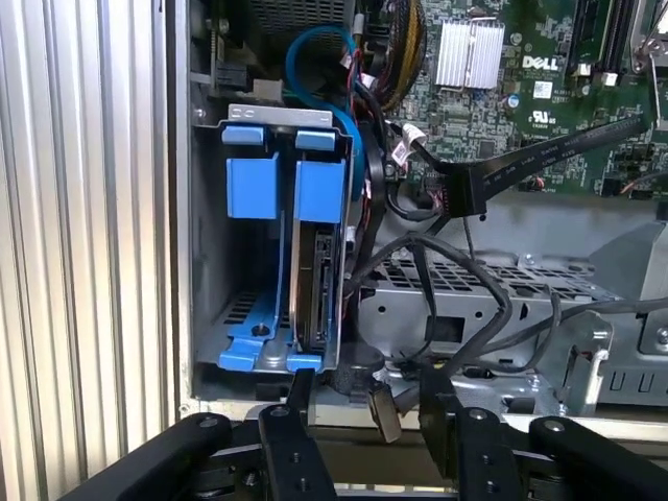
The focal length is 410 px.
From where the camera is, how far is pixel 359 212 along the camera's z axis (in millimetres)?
242

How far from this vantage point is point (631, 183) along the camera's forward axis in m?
0.313

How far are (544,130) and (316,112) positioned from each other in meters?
0.215

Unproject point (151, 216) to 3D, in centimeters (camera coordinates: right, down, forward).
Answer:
(-15.1, -3.2, 34.0)

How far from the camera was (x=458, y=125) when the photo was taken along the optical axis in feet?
1.002

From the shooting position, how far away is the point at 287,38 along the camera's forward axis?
0.238m

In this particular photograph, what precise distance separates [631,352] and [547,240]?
109 mm

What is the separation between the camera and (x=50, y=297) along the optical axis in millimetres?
352

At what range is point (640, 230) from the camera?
25.9cm

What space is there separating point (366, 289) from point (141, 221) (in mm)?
205

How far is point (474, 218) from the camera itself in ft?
1.098

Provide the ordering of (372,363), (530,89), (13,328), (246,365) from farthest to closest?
(13,328), (530,89), (372,363), (246,365)

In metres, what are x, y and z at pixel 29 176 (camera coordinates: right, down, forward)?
(-0.247, -0.063, 0.330)

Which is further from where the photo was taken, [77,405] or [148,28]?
[77,405]

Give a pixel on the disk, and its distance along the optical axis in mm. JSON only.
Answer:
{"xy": [314, 295], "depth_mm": 197}

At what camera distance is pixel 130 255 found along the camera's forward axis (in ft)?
1.135

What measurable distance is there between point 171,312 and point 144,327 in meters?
0.206

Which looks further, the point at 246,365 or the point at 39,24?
the point at 39,24
